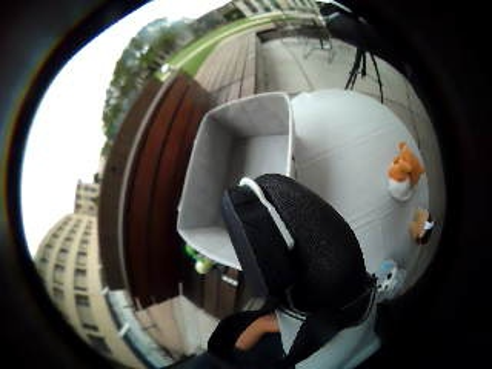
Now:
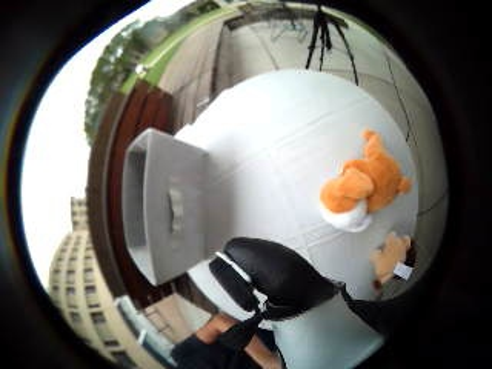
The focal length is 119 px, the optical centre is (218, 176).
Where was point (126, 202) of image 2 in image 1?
[194, 173]
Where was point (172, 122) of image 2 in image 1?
hidden
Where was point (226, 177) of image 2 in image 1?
[315, 158]
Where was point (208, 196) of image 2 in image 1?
[297, 173]
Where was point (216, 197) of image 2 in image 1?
[306, 175]
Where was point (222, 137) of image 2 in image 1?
[307, 126]
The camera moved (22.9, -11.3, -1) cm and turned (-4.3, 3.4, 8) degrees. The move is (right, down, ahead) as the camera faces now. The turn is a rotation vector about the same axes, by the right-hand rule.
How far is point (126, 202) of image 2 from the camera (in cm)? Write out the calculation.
In image 1: (194, 173)
Lens distortion: too large to triangulate
Depth by eye ≈ 34.4 cm
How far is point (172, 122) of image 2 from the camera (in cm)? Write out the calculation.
In image 1: hidden, so can't triangulate
Depth by eye ≈ 107.0 cm
